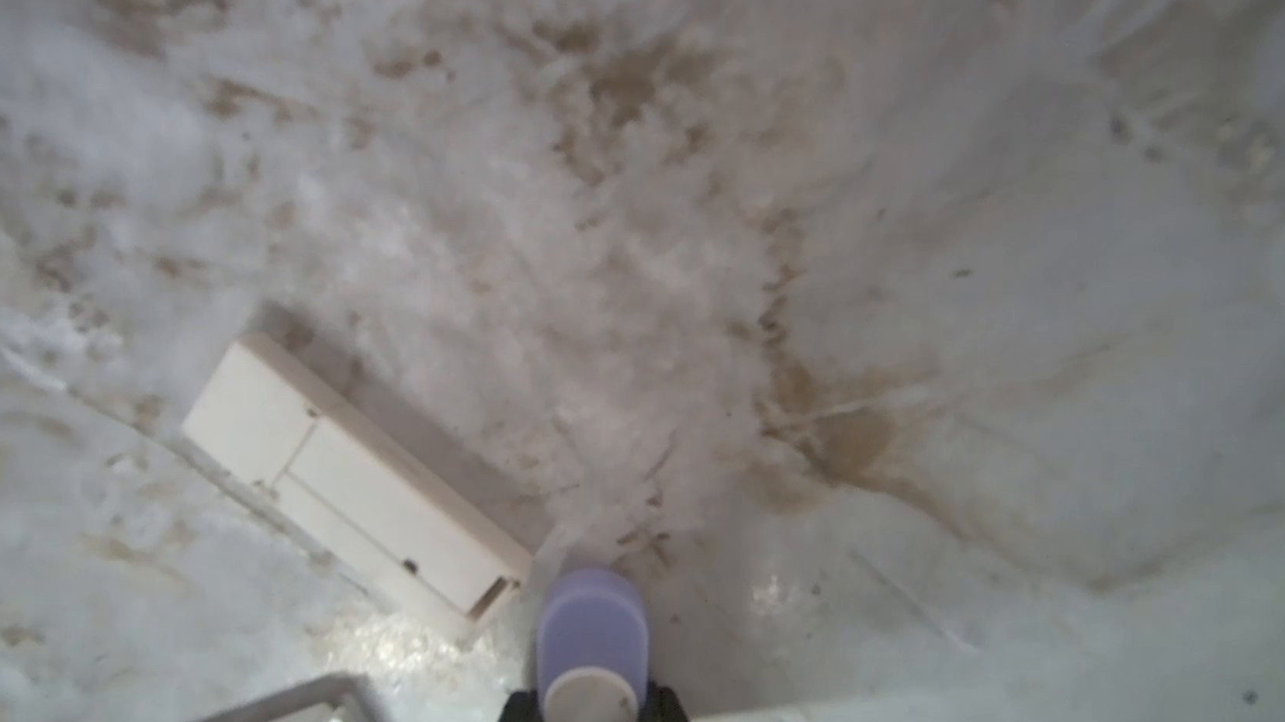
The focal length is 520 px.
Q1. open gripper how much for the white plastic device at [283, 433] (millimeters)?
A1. 19 millimetres

